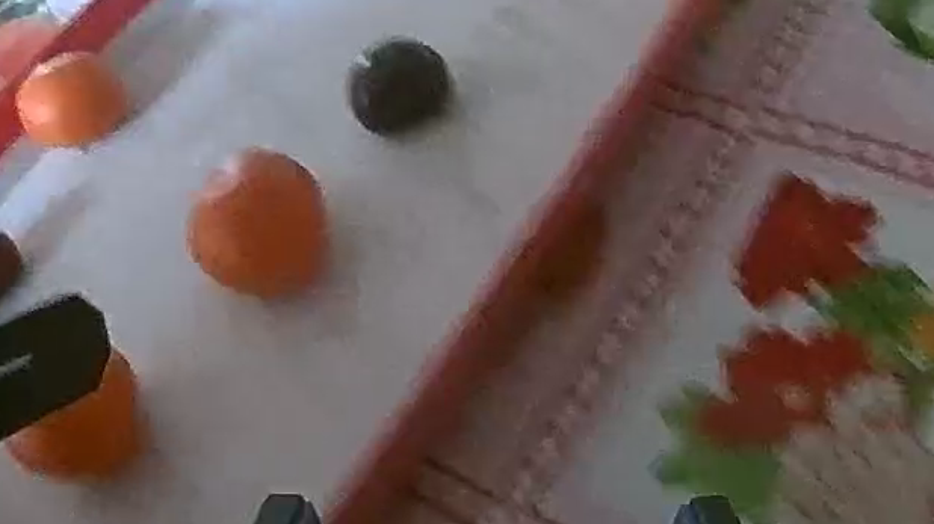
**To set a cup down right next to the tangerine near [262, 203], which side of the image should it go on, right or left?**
left

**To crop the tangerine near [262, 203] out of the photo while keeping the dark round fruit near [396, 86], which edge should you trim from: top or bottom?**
bottom

